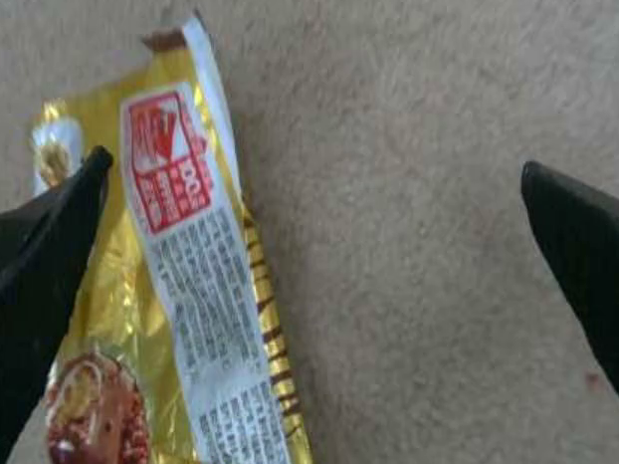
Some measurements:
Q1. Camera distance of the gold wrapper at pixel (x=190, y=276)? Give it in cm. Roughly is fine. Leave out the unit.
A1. 14

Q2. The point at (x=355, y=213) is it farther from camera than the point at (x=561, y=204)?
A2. yes

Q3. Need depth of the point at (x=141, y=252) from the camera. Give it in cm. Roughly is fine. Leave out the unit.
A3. 14

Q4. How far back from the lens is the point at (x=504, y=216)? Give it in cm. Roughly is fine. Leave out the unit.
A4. 15

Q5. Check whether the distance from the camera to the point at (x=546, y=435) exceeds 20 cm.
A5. no

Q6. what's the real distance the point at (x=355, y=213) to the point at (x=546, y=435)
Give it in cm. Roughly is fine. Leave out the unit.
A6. 7

